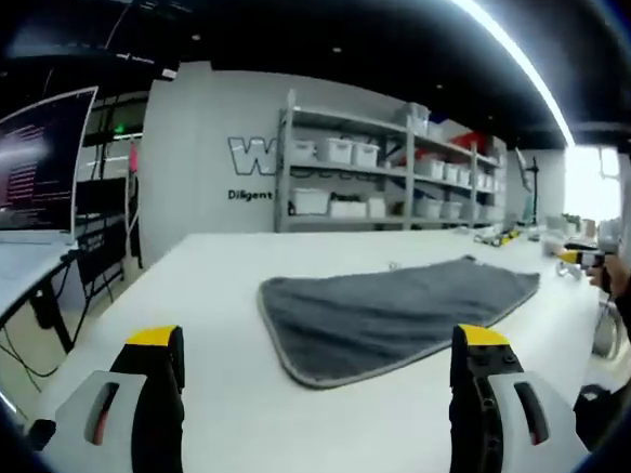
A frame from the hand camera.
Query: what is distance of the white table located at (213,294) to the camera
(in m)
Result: About 0.411m from the camera.
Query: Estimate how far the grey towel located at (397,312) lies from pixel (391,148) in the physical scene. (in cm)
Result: approx 325.6cm
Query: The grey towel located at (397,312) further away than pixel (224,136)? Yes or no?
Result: no
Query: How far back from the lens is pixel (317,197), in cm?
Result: It's about 252.9cm away.
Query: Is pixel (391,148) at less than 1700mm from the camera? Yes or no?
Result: no
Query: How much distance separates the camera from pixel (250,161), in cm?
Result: Somewhere near 256.6cm.
